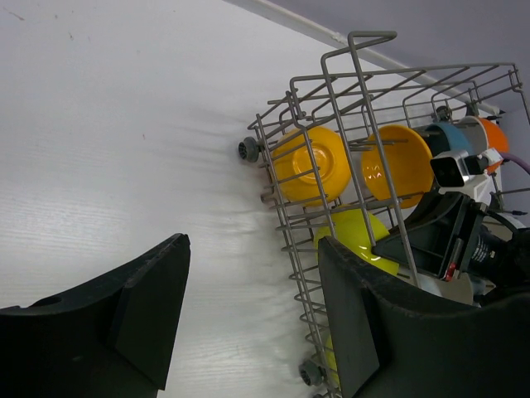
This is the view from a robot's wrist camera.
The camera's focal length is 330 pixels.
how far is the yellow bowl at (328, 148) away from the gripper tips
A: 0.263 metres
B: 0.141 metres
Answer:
A
